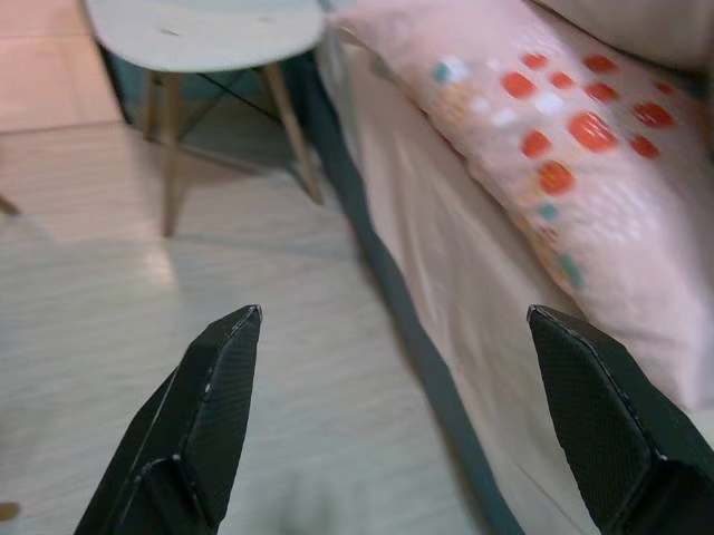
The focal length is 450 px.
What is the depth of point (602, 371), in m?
0.080
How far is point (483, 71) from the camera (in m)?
0.459
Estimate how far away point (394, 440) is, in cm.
78.7
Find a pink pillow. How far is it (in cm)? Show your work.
Position in the image: (558, 167)
Edges: (512, 218), (668, 81)
Span in the image = √((668 - 512)² + (218 - 81)²) = 208 px
Actual span ≈ 18.5 cm
Depth = focal length × actual span / span in the image = 450 × 18.5 / 208 = 40.0 cm
